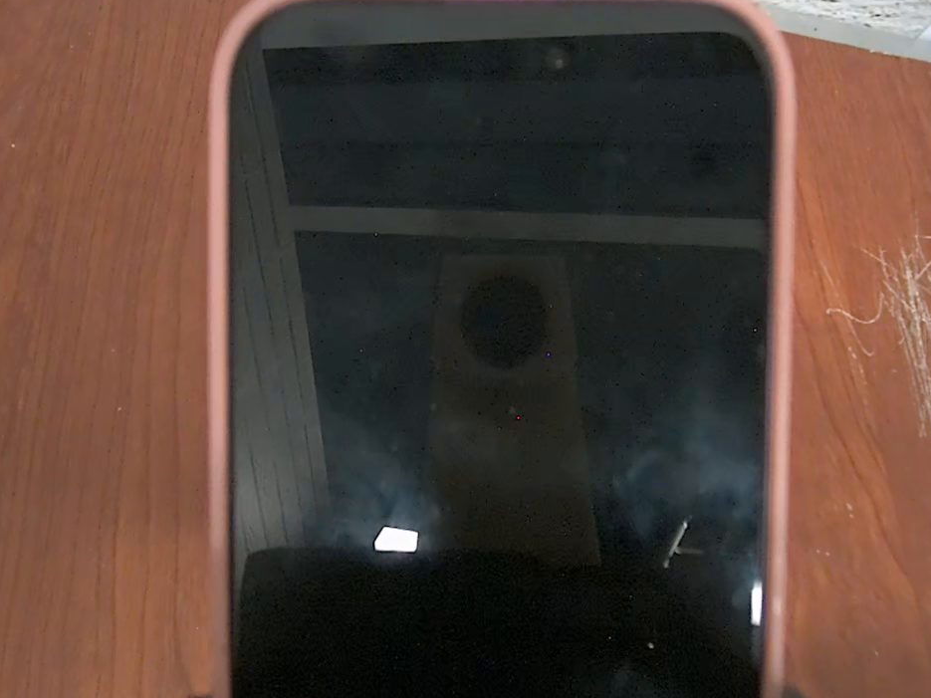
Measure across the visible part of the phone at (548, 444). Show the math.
True size ≈ 7.4 cm
Edges: (210, 444), (786, 444)
Size in pixels = 786 - 210 = 576 px
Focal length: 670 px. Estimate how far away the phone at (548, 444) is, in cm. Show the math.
Depth = focal length · true size / size in pixels = 670 · 7.4 / 576 = 8.6 cm
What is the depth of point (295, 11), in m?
0.085
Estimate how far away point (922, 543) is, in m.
0.292
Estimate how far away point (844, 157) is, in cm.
36.3
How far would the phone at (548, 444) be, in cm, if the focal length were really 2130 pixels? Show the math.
Depth = focal length · true size / size in pixels = 2130 · 7.4 / 576 = 27.4 cm
